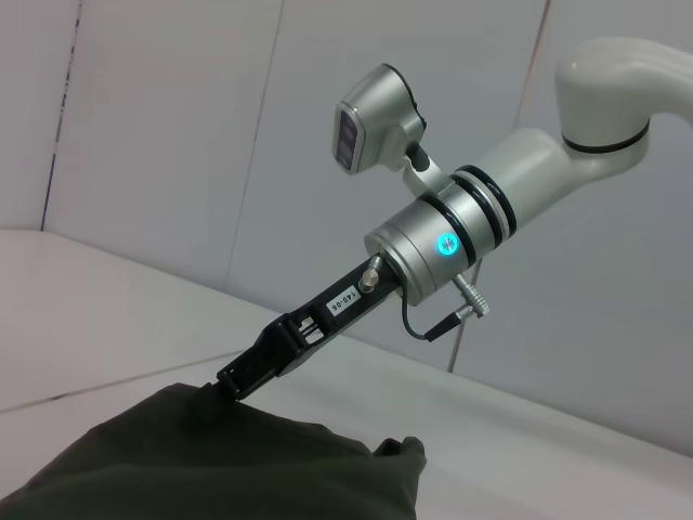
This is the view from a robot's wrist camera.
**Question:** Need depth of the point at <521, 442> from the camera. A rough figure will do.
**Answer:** 64 centimetres

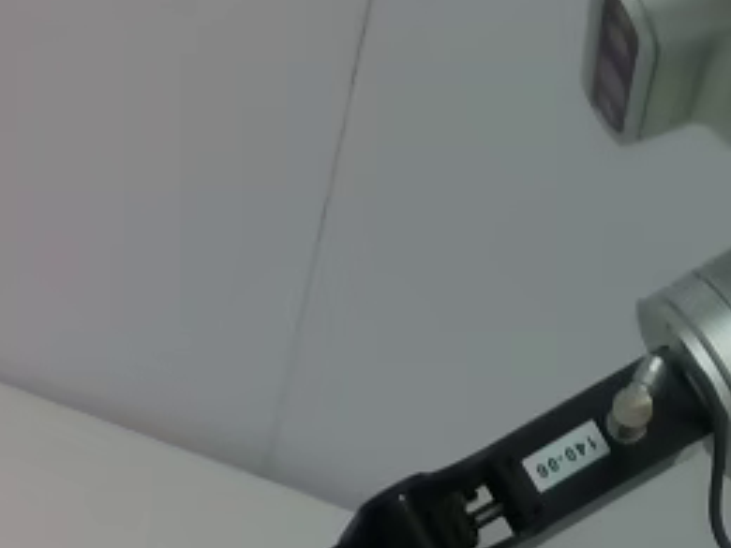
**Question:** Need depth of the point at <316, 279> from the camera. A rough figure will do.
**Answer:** 96 centimetres

